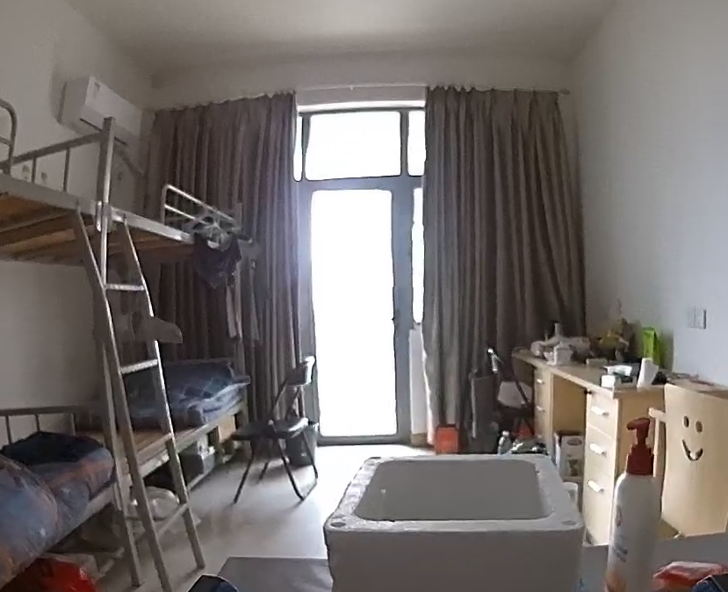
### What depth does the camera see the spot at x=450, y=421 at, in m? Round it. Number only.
3.8

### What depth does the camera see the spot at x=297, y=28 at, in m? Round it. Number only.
3.6

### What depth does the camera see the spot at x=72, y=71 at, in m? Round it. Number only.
3.0

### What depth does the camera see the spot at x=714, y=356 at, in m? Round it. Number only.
2.0

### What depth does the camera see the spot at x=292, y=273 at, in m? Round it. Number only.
3.9

